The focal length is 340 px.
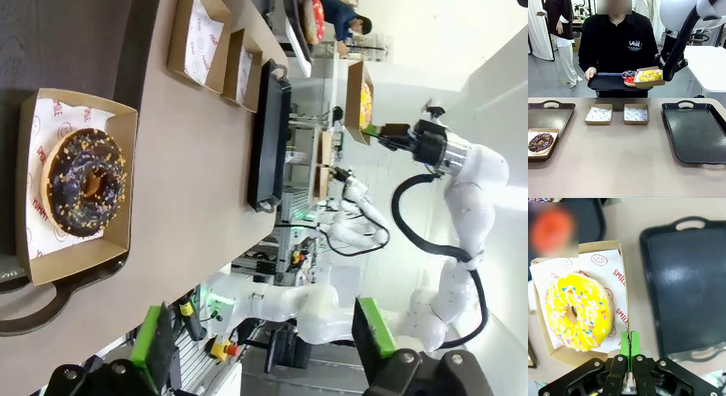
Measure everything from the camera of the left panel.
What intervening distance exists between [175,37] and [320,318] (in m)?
0.804

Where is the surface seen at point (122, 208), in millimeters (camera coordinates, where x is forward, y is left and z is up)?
(321, 142, -10)

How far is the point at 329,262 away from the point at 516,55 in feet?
9.341

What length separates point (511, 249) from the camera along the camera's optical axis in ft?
7.716

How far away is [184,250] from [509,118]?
3.365m

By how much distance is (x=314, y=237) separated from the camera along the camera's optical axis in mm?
3191

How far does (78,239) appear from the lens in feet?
0.937

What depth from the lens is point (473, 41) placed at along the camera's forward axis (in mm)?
3723

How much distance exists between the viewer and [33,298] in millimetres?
236

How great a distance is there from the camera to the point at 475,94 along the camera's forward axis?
3.399 meters

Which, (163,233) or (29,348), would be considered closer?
(29,348)

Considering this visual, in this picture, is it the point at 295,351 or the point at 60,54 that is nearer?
the point at 60,54

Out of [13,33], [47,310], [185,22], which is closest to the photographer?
[13,33]

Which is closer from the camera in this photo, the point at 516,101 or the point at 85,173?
the point at 85,173

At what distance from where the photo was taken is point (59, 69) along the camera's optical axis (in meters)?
0.240

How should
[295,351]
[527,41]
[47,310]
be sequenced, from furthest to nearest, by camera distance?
[295,351], [527,41], [47,310]

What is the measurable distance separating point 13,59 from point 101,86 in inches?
4.40

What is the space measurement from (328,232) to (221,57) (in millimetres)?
2522

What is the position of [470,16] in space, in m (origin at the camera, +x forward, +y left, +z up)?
(3.745, -2.952, 2.630)

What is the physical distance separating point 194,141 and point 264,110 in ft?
1.058

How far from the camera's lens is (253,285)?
3.390 feet

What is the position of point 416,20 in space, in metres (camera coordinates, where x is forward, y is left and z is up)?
(4.157, -2.228, 2.624)

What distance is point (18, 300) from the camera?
8.68 inches
